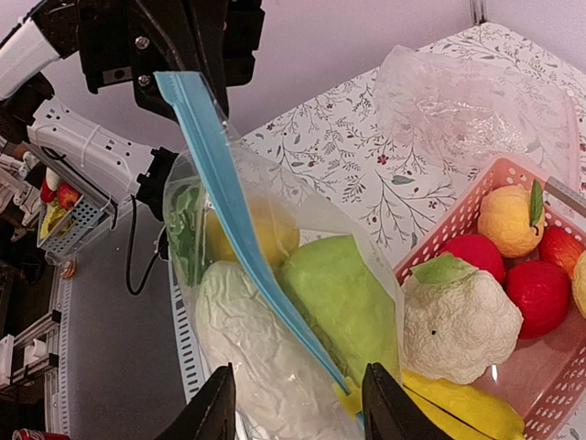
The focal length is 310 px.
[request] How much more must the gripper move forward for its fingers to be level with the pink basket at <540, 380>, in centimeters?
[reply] 6.4 cm
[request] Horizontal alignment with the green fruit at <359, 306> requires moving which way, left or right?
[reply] Right
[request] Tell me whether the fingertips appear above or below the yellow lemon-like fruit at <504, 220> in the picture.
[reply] Below
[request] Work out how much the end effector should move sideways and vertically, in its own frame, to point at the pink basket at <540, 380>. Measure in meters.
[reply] Right 0.248 m, then down 0.154 m
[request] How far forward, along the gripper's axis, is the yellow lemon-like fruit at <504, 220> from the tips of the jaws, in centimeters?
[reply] 16.9 cm
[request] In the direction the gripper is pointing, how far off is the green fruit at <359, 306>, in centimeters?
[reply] 3.7 cm
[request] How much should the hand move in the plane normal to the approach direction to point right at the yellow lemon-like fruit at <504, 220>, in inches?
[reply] Right 8.0 in, then down 0.9 in
